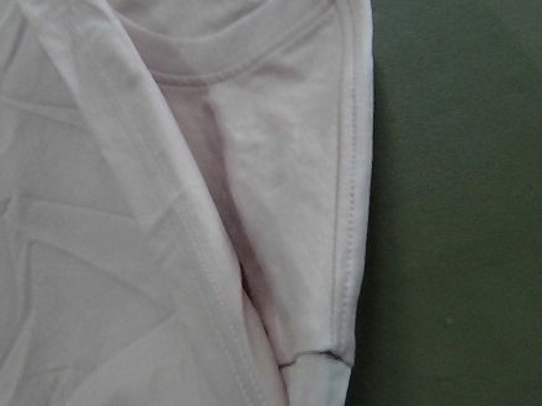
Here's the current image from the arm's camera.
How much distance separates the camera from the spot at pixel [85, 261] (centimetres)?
~26.0 cm
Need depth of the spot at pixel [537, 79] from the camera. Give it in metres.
~0.225 m
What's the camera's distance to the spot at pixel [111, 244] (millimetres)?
~256 mm
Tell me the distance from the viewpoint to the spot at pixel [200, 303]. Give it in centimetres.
~21.6 cm
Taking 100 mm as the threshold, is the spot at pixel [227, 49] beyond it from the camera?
Yes
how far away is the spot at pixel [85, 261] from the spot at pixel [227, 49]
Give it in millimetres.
~116 mm
